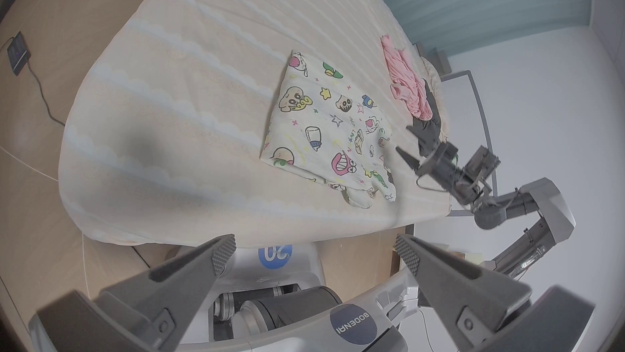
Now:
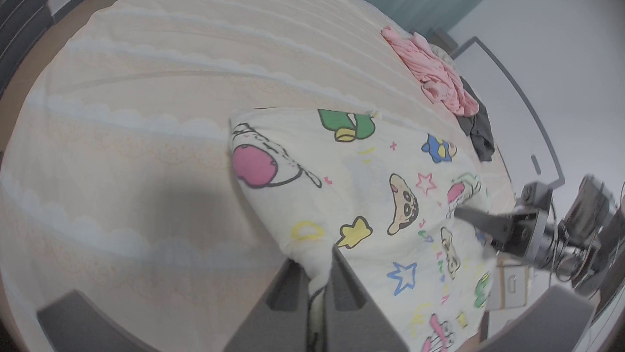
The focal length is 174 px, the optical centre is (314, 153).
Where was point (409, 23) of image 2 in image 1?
[417, 36]
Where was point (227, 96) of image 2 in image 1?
[290, 47]
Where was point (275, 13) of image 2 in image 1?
[315, 7]
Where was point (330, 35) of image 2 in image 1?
[342, 31]
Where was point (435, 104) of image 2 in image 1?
[397, 100]
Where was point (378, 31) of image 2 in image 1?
[379, 35]
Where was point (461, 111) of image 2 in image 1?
[418, 114]
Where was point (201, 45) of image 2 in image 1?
[280, 16]
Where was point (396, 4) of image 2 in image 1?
[413, 16]
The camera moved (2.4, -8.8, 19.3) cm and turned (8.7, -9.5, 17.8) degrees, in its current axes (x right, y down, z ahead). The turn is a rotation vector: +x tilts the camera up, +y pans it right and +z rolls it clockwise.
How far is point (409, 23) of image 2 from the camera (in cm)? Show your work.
Match in image 1: (417, 36)
Lens distortion: too large to triangulate
Depth ≈ 135.4 cm
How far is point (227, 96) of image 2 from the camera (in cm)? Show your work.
Match in image 1: (290, 47)
Lens distortion: too large to triangulate
Depth ≈ 12.6 cm
